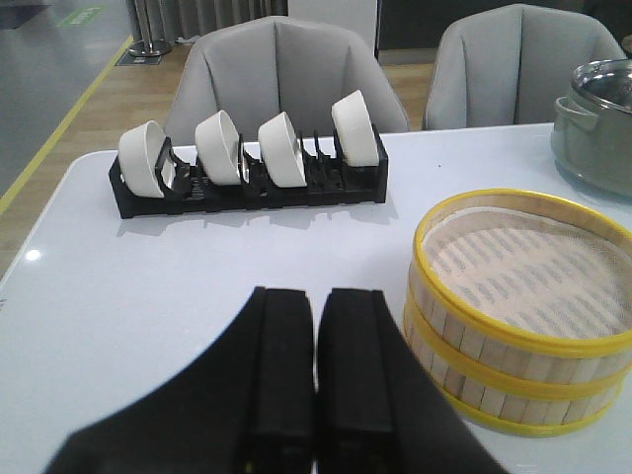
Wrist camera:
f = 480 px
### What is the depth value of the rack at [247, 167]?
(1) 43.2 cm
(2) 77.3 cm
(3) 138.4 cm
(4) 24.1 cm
2

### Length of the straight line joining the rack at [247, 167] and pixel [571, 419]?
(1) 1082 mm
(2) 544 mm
2

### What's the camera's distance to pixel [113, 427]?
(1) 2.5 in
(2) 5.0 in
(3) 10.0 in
1

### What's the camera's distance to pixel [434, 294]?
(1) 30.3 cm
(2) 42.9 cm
2

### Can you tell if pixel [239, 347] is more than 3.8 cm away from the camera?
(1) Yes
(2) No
1

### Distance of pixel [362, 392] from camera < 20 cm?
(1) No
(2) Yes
2

